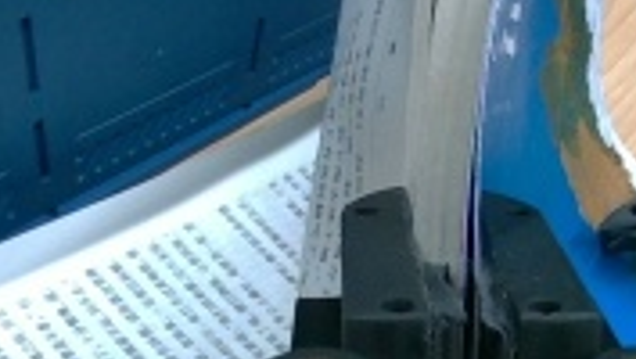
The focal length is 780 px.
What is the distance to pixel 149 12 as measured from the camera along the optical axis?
221mm

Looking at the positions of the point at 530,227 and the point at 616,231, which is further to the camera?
the point at 616,231

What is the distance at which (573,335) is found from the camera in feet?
0.26

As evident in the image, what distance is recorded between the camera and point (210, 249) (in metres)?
0.24

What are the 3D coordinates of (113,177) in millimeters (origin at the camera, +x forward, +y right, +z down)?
(262, -66, 0)

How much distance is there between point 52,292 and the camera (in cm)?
22.1

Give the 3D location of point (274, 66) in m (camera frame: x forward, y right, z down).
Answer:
(0.288, -0.015, -0.040)

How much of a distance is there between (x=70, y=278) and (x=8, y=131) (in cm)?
4.3

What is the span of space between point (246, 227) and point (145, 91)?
0.166 feet

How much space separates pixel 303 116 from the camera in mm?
281

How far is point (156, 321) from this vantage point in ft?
0.73

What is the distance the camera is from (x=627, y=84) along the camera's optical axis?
356 mm

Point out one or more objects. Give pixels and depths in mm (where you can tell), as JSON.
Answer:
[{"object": "cover", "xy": [526, 62]}, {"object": "printed pages", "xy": [138, 314], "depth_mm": 222}]

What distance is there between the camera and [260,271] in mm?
238

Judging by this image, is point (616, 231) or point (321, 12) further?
point (321, 12)

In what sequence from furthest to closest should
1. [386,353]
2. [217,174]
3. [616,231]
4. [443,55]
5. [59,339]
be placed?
[217,174], [616,231], [59,339], [443,55], [386,353]

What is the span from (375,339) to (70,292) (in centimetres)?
16.0

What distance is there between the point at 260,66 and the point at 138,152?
0.05m
